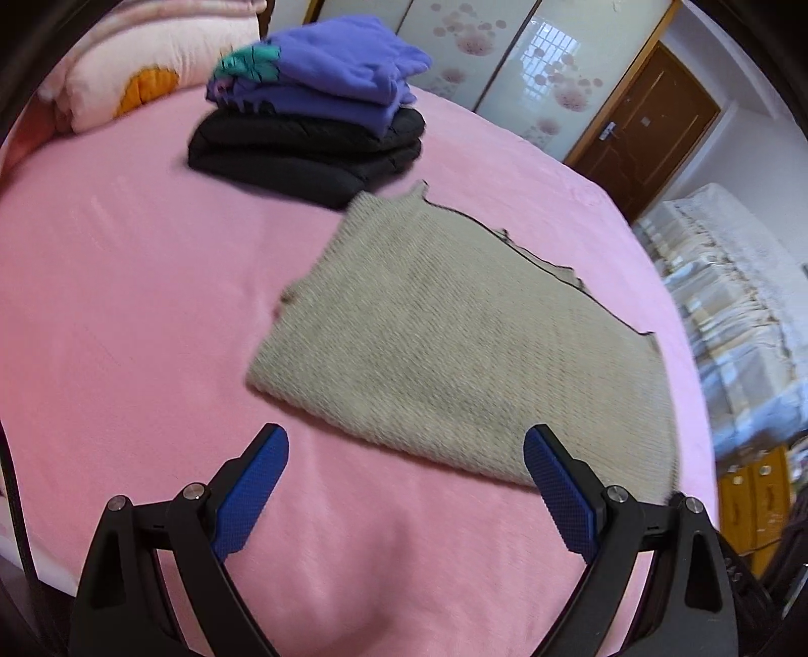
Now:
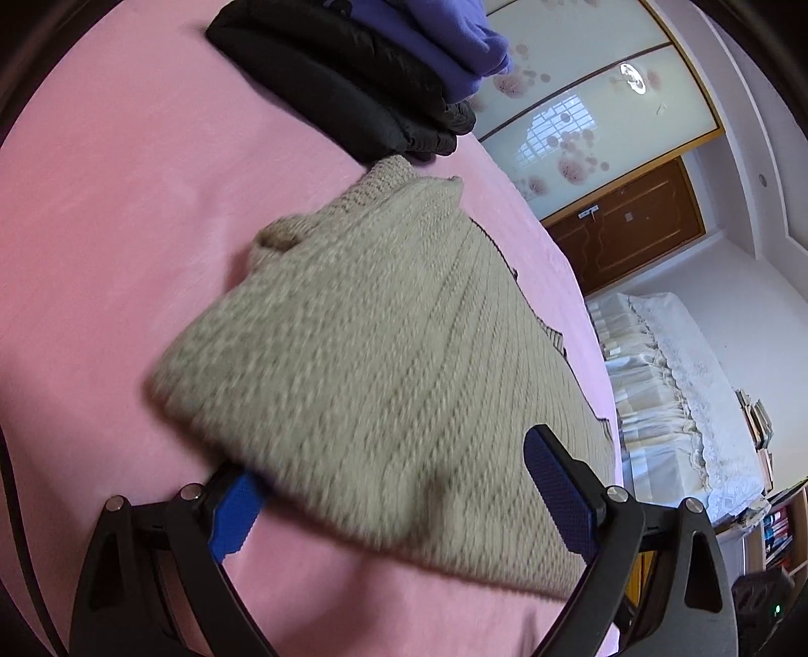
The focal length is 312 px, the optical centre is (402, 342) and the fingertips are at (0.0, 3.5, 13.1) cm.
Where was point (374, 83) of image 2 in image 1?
[320, 152]
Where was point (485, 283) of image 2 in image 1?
[447, 261]
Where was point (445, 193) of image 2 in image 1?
[397, 212]
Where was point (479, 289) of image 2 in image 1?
[439, 269]
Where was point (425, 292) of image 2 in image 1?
[391, 289]
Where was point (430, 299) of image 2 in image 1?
[397, 292]
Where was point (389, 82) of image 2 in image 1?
[329, 147]
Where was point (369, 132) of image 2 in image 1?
[332, 190]
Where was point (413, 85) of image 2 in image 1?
[345, 142]
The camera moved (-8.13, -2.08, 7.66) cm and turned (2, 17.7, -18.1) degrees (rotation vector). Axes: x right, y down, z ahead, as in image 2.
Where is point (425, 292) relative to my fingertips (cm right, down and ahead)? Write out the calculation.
Match in image 1: (391, 289)
Lens distortion: small
With the camera's turn undone = (391, 289) rotated by (-2, -17.7, 18.1) degrees = (309, 281)
Parallax in x = 309 - 425 = -116 px
Pixels from centre = 309 - 402 = -93 px
Depth = (focal length * move right - pixels from centre * move ahead) / parallax = (312 * (-8.13) - (-93) * 7.66) / (-116) = (-2536.56 - (-712.38)) / (-116) = -1824.18 / (-116) = 15.7 cm
Right of the camera = (x - centre x) * depth / focal length = (425 - 402) * 15.7 / 312 = 1.2 cm
Down from the camera = (y - centre y) * depth / focal length = (292 - 342) * 15.7 / 312 = -2.5 cm
Offset = (right, down, depth) - fingertips = (1.2, -2.5, 15.7) - (0.0, 3.5, 13.1) = (1.2, -6.0, 2.6) cm
If I closed now, would that point be between the fingertips? no
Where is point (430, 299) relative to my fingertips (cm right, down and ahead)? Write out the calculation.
Match in image 1: (397, 292)
Lens distortion: small
With the camera's turn undone = (397, 292) rotated by (-2, -17.7, 18.1) degrees = (314, 286)
Parallax in x = 314 - 430 = -116 px
Pixels from centre = 314 - 402 = -88 px
Depth = (focal length * move right - pixels from centre * move ahead) / parallax = (312 * (-8.13) - (-88) * 7.66) / (-116) = (-2536.56 - (-674.08)) / (-116) = -1862.48 / (-116) = 16.1 cm
Right of the camera = (x - centre x) * depth / focal length = (430 - 402) * 16.1 / 312 = 1.4 cm
Down from the camera = (y - centre y) * depth / focal length = (299 - 342) * 16.1 / 312 = -2.2 cm
Offset = (right, down, depth) - fingertips = (1.4, -2.2, 16.1) - (0.0, 3.5, 13.1) = (1.4, -5.7, 3.0) cm
If I closed now, would that point be between the fingertips? no
